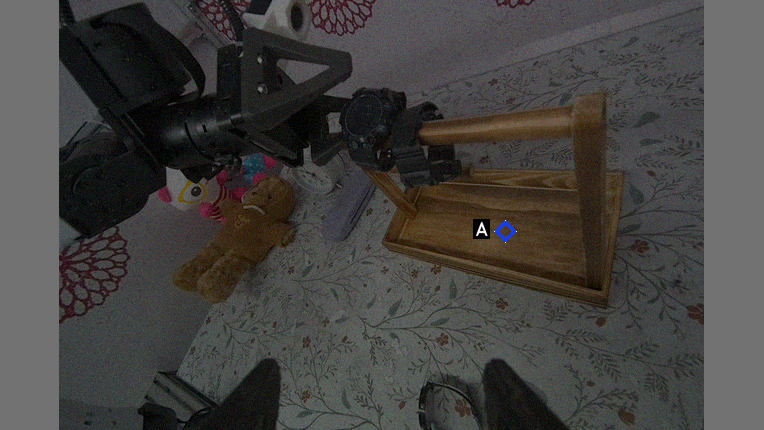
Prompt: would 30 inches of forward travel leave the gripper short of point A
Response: no

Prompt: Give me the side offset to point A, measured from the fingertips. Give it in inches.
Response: About 6.8 inches to the right, I think.

